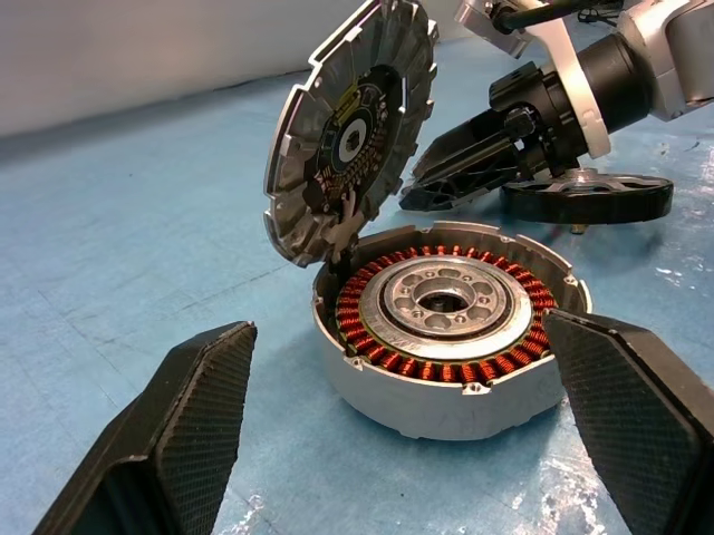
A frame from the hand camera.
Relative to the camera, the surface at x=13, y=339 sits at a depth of 18.9 centimeters.
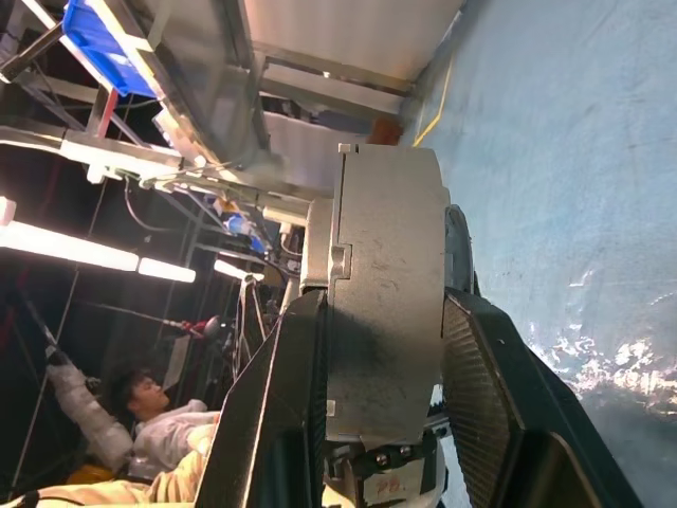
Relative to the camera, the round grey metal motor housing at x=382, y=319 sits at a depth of 9.1 centimeters.
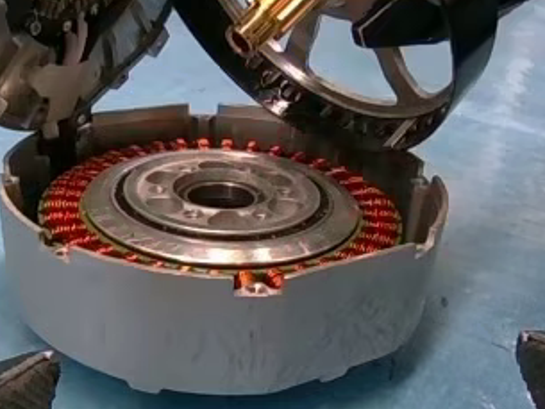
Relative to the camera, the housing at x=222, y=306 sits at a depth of 10.8 centimeters.
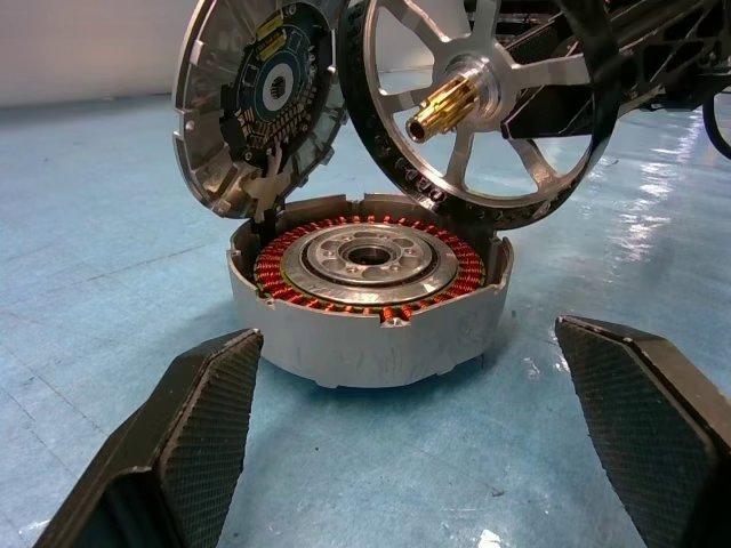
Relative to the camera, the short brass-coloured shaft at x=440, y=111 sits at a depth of 11.8 centimeters.
